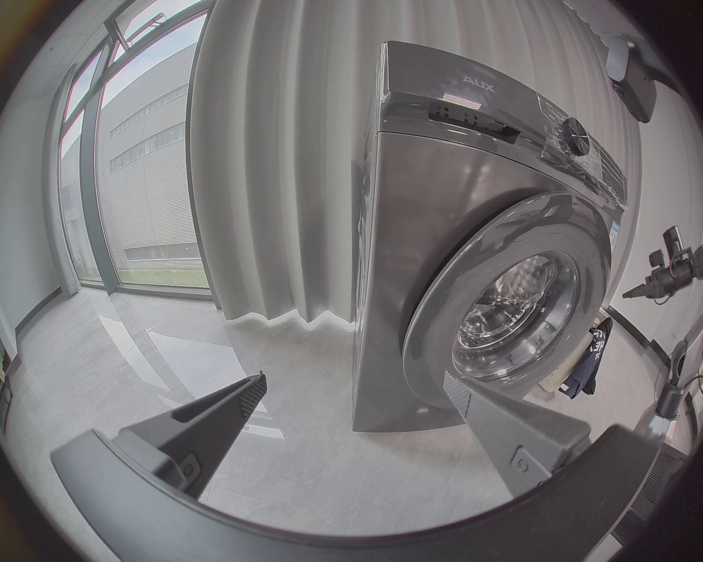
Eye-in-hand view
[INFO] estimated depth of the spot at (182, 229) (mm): 861
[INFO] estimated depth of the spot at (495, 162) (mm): 168
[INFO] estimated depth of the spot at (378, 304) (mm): 267
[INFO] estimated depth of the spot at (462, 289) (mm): 218
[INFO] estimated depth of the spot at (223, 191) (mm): 659
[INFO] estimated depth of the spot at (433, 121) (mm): 156
